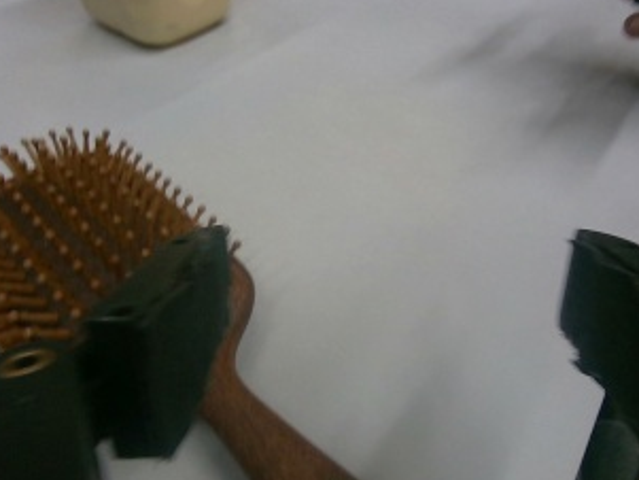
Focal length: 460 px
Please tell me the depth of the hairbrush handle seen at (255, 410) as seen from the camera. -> Roughly 154 mm
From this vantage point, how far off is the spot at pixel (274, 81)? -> Roughly 306 mm
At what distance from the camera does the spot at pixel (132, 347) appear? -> Roughly 67 mm
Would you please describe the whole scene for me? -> A brown wooden paddle hairbrush lies bristles up on a white surface, partly hidden by one of the dark gripper fingers. A second dark finger is at the right edge, and the bottom of a pale yellowish object shows at the top left. A small part of something brownish is just visible in the top right corner.
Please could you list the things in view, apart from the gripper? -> A hairbrush, a pale yellowish object, a partly visible brownish item and a white surface
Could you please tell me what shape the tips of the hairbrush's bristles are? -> Small and rounded, like little balls
